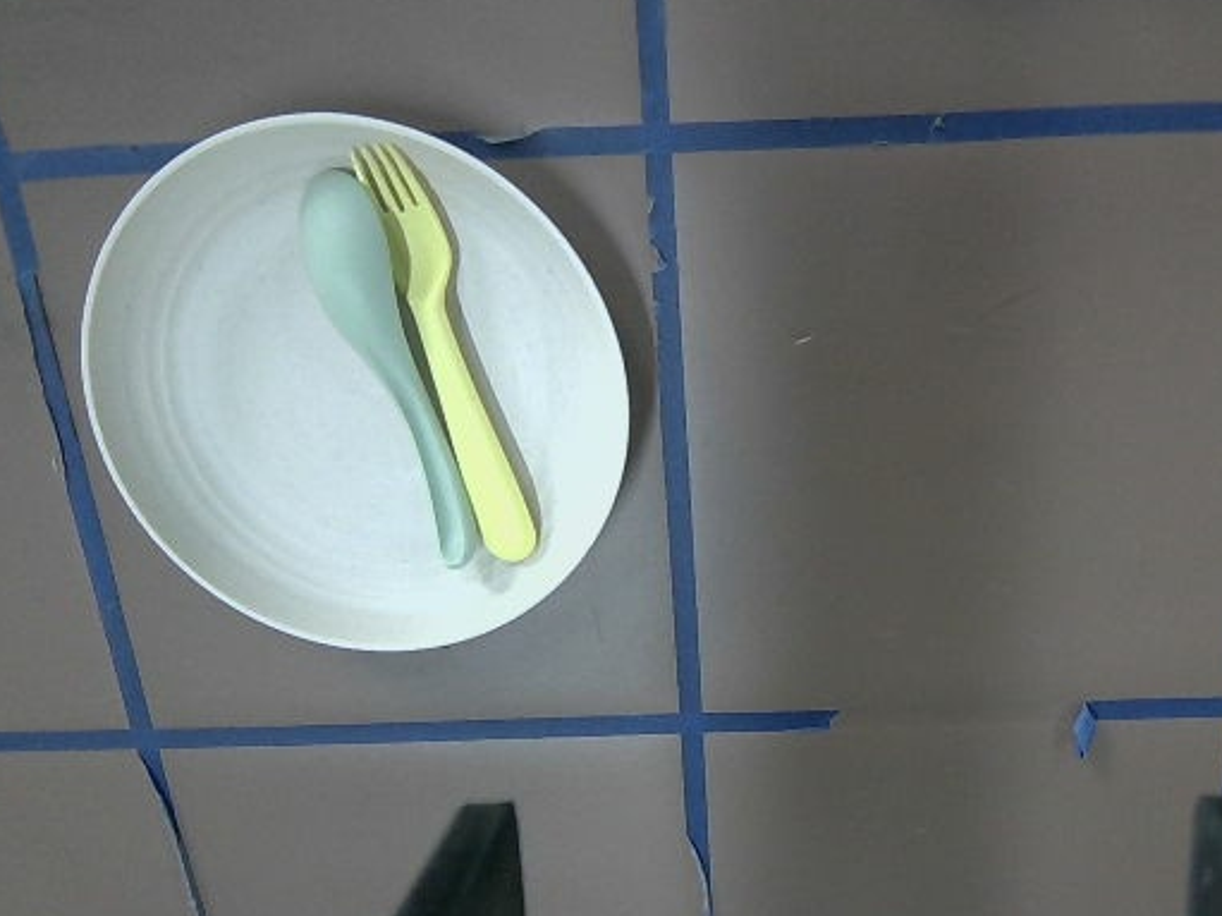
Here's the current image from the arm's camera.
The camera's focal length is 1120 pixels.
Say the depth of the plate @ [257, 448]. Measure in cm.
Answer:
About 44.1 cm
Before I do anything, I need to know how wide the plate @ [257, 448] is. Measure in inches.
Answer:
About 7.9 in
